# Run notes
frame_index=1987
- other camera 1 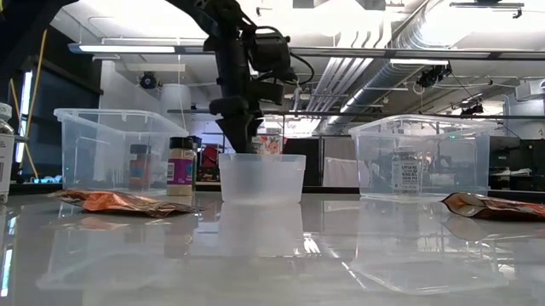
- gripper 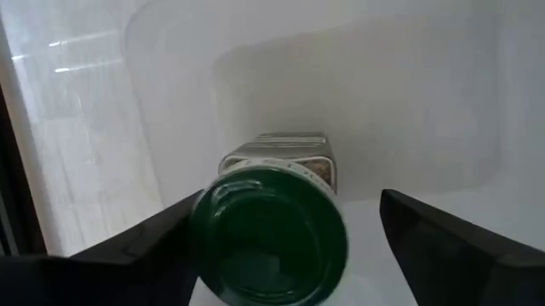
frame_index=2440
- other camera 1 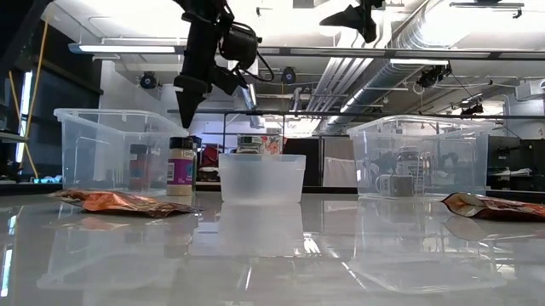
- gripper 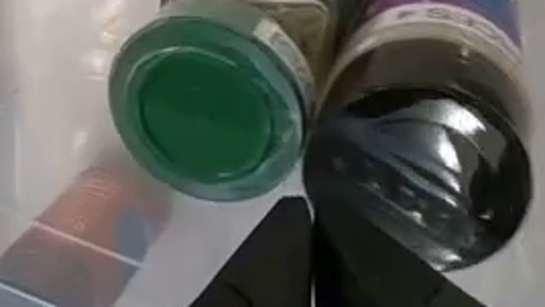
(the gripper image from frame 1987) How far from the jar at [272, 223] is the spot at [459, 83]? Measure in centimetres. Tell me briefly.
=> Around 14.7 centimetres.
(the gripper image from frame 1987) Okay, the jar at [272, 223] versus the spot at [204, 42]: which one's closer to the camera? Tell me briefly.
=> The jar at [272, 223].
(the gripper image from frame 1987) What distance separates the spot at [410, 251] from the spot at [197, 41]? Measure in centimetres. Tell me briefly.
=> I get 16.4 centimetres.
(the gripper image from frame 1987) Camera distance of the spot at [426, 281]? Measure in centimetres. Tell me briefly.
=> Approximately 7.9 centimetres.
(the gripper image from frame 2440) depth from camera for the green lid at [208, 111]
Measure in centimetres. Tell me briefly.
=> Approximately 13.7 centimetres.
